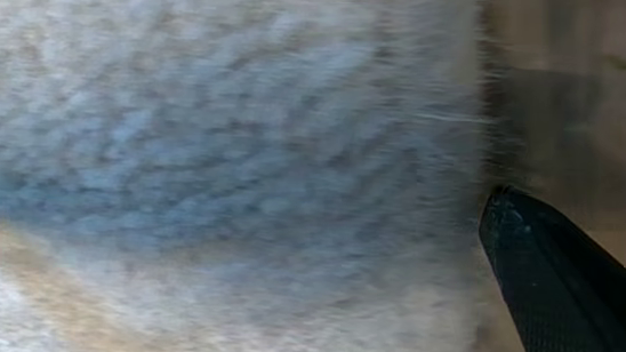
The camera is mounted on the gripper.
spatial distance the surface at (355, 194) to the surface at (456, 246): 31 millimeters
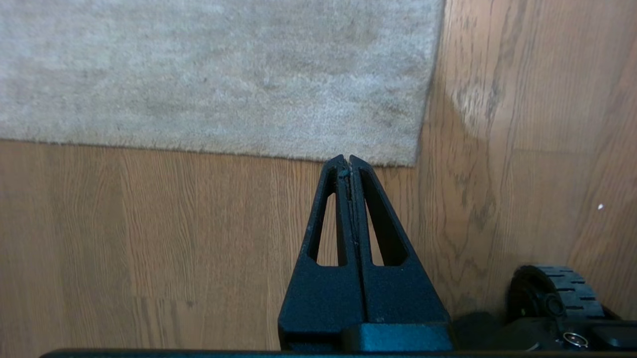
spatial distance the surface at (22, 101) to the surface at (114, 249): 286 millimeters
